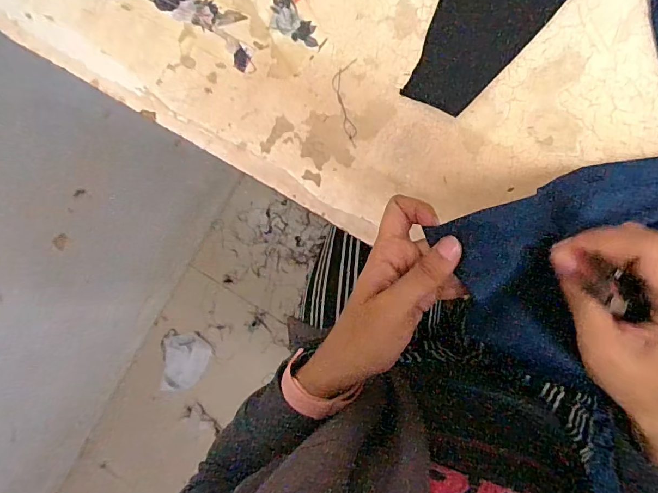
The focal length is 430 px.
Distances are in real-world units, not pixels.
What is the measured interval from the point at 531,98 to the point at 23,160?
2.534 feet

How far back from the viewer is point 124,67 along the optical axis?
1.469 ft

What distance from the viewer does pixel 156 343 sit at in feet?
4.271

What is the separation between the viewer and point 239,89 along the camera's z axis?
417mm

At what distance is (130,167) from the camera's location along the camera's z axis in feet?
3.184

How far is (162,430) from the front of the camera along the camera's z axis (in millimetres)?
1446

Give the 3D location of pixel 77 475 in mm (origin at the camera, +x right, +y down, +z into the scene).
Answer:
(-685, 636, 1299)

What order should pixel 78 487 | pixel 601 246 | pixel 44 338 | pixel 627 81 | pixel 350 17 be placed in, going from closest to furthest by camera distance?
pixel 601 246 < pixel 627 81 < pixel 350 17 < pixel 44 338 < pixel 78 487

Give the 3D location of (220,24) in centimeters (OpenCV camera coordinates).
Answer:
(-9.9, -21.1, 42.2)

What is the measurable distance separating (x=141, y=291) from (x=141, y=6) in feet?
2.853

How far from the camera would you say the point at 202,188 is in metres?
1.149

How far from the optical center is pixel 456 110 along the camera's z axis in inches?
14.35

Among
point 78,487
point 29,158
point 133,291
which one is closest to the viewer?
point 29,158

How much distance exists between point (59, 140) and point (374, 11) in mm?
641

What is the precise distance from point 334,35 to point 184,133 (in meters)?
0.169

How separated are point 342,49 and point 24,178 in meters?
0.640

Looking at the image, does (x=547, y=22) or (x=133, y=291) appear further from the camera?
(x=133, y=291)

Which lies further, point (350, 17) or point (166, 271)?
point (166, 271)

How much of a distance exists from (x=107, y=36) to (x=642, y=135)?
50.6 centimetres

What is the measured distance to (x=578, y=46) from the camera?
342 millimetres

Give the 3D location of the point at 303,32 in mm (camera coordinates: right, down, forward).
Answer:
(-21, -200, 403)

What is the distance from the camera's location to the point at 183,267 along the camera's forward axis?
1.232 meters

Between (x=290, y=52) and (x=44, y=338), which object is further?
(x=44, y=338)
